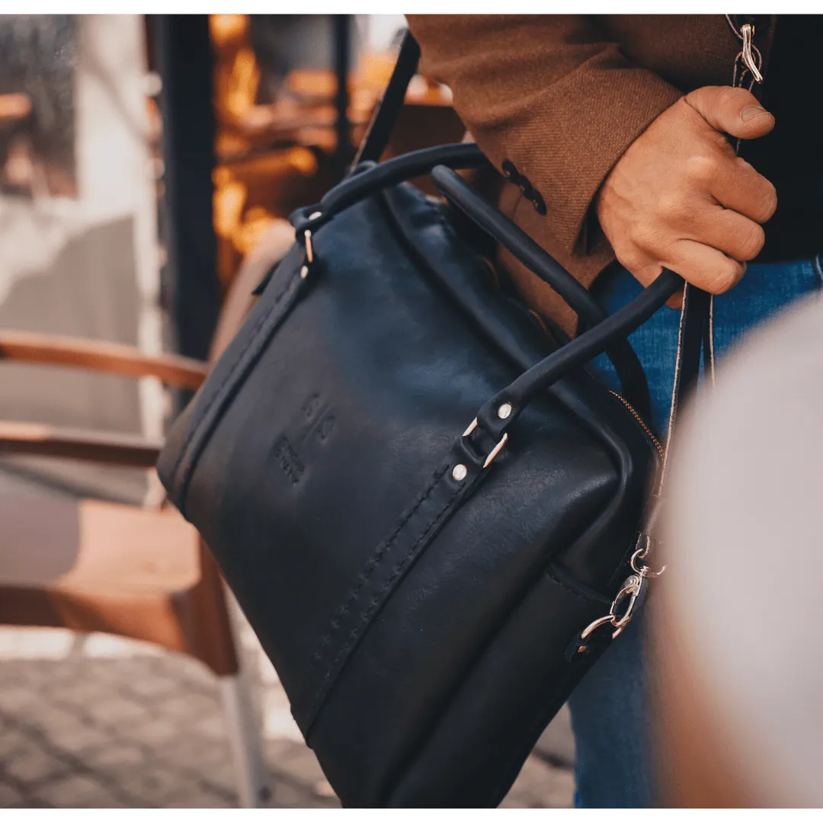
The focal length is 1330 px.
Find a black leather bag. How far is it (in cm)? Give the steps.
Location: (423, 484)
Opposite edges: (405, 46), (440, 801)
Apparent span = √((440 - 405)² + (801 - 46)²) = 756 px
Real span ≈ 47.8 cm
Depth = focal length · real span / apparent span = 1330 · 47.8 / 756 = 84.1 cm
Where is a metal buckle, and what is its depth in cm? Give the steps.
Location: (493, 450)
Opposite edges: (469, 423), (497, 453)
Apparent span = √((497 - 469)² + (453 - 423)²) = 41 px
Real span ≈ 2.5 cm
Depth = focal length · real span / apparent span = 1330 · 2.5 / 41 = 81.1 cm
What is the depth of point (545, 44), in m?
0.822
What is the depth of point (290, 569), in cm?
89.1
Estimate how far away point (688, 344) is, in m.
0.787
